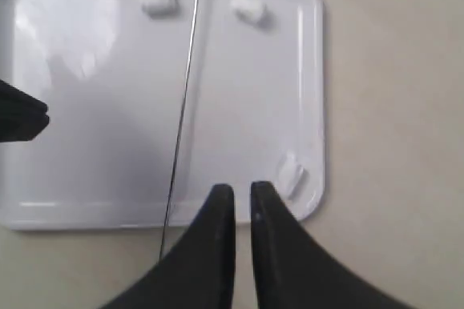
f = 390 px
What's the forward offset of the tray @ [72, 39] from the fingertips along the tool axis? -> Estimated 22 cm.
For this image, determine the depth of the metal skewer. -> Its depth is about 33 cm.
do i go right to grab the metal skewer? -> No.
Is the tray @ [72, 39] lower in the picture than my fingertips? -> No.
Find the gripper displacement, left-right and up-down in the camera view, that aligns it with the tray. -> 13 cm to the left and 1 cm up to line up with the tray.
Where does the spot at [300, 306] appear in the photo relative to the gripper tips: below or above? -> In the photo, the spot at [300, 306] is below the gripper tips.
